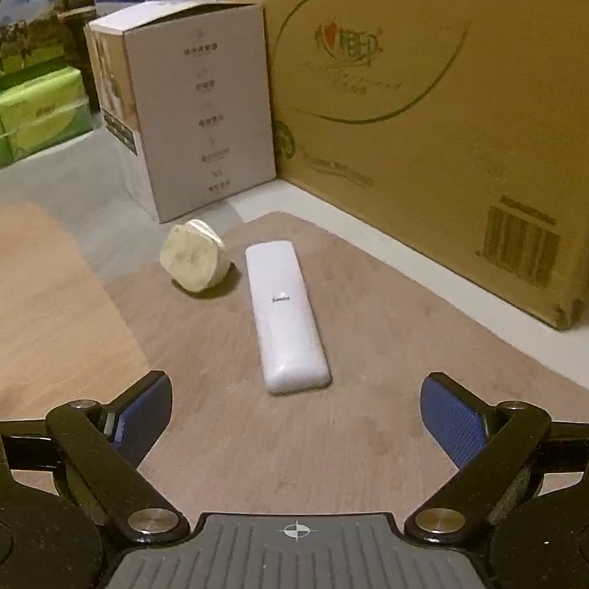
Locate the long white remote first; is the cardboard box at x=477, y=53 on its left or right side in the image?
right
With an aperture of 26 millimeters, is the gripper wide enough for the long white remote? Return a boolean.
False
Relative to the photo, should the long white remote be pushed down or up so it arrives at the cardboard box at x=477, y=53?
up
